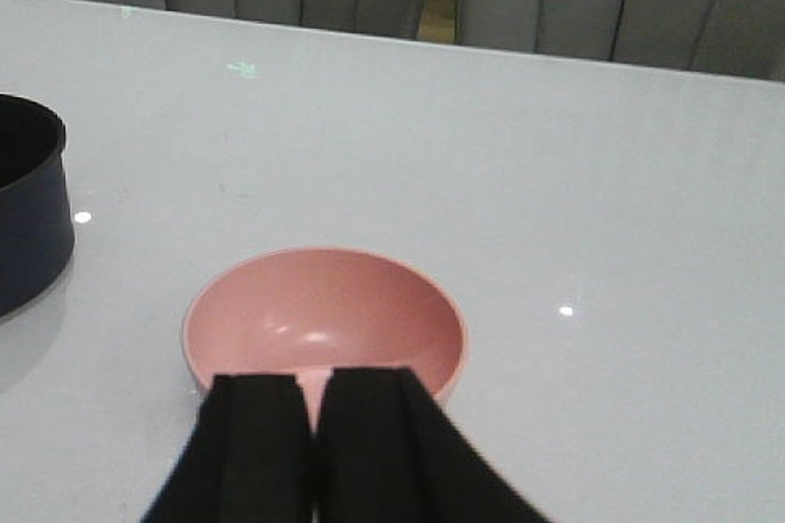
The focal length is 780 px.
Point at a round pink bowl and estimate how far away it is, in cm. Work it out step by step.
Position in the image: (305, 313)
Edges: (185, 357), (457, 309)
Size in pixels = sqrt((457 - 185)^2 + (357 - 309)^2) = 276 px
Actual size: about 13.7 cm
Depth = focal length * actual size / size in pixels = 780 * 13.7 / 276 = 38.7 cm
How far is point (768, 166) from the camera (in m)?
0.631
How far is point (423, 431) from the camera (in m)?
0.098
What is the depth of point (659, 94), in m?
0.761
